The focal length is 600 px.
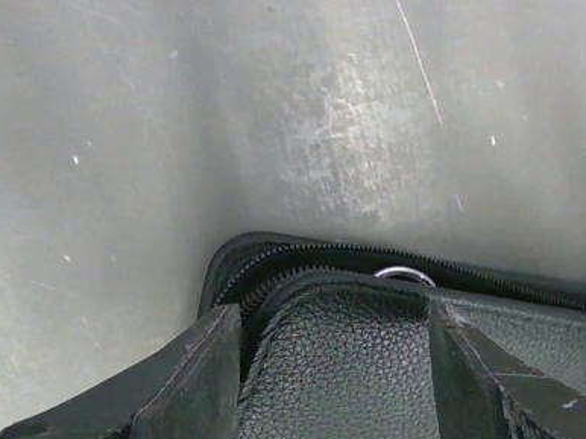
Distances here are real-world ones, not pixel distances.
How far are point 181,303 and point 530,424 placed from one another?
126 mm

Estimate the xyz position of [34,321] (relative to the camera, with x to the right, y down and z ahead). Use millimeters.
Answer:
(-73, 29, 171)

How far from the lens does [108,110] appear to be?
16.4 centimetres

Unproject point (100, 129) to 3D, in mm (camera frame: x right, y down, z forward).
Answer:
(-52, -24, 165)

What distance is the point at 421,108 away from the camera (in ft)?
0.623

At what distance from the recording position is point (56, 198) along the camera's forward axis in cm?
16.6

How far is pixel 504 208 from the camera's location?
0.681ft

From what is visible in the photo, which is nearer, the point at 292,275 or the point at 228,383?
the point at 228,383

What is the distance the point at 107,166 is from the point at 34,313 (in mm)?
47

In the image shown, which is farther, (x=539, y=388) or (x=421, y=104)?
(x=421, y=104)

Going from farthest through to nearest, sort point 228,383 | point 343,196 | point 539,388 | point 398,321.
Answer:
point 343,196 > point 398,321 > point 228,383 > point 539,388

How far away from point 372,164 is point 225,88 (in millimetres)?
52

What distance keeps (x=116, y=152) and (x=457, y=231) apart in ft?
0.376

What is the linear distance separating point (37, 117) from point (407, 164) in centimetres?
11.0

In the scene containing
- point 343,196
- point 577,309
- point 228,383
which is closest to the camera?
point 228,383

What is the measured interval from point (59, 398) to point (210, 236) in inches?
2.58

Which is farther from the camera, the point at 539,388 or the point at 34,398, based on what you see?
the point at 34,398

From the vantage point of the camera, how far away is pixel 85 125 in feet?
0.537

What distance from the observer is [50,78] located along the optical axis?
159 millimetres

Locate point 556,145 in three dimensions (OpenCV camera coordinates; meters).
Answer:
(0.095, -0.027, 0.208)

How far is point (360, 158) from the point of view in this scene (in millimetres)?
188

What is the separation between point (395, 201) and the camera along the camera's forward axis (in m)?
0.195

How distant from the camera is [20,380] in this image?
0.569 feet
